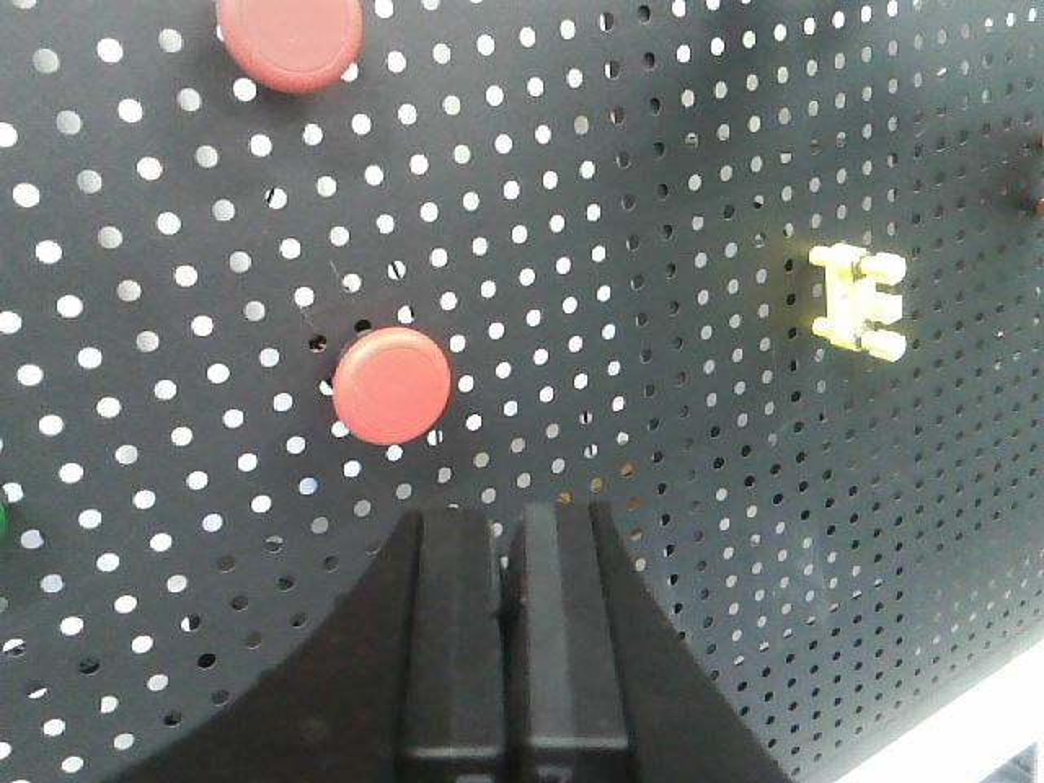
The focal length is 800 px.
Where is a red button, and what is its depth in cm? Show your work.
Position in the image: (296, 44)
Opposite edges: (227, 46), (359, 46)
Apparent size = 359 - 227 = 132 px
Physical size: about 3.5 cm
Distance = focal length * physical size / apparent size = 800 * 3.5 / 132 = 21.2 cm
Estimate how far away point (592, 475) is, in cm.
32.8
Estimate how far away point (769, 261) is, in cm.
34.2
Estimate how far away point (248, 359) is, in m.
0.25
